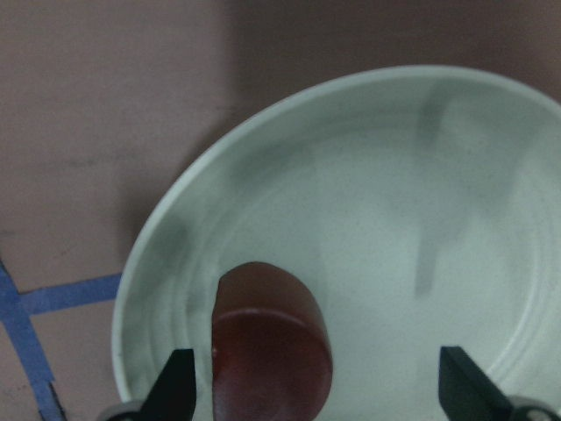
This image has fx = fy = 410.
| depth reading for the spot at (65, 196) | 5.5 inches |
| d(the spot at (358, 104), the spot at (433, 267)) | 3.1 inches |
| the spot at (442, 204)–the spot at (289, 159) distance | 2.5 inches |
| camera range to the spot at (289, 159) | 5.6 inches |
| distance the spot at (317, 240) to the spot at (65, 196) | 3.6 inches |
